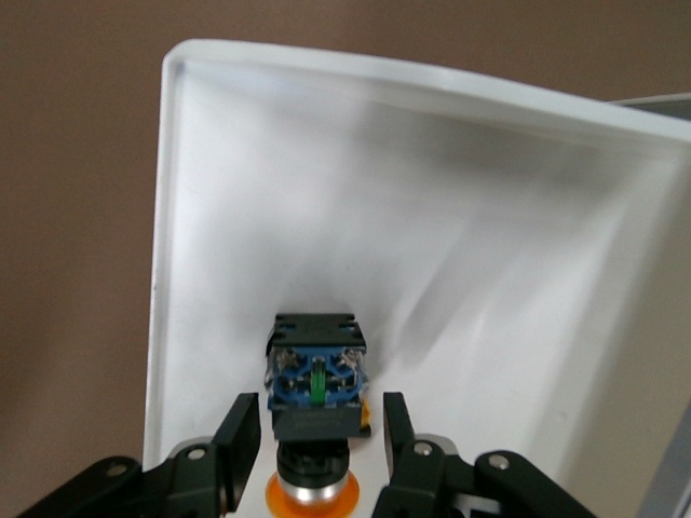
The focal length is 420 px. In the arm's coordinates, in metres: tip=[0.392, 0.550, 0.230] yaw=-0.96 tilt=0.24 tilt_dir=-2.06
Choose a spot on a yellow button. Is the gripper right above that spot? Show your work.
Yellow button: at (313, 394)
Going straight down, the gripper lands at: (320, 412)
Offset right in the picture ~ -0.002 m
Offset up in the picture ~ 0.013 m
Picture right, in the arm's axes = (cos(yaw), sin(yaw)) = (cos(-0.96), sin(-0.96)) = (0.574, -0.819)
Picture up, in the arm's axes = (-sin(yaw), cos(yaw)) = (0.819, 0.574)
Move = offset right * picture right + offset up * picture up = -0.002 * (0.574, -0.819) + 0.013 * (0.819, 0.574) = (0.009, 0.009) m
Goal = tip + move = (0.392, 0.550) + (0.009, 0.009) = (0.401, 0.559) m
Distance to move = sqrt(0.009**2 + 0.009**2) = 0.013 m
Lined up (within 0.02 m)? 0.013 < 0.02, so yes
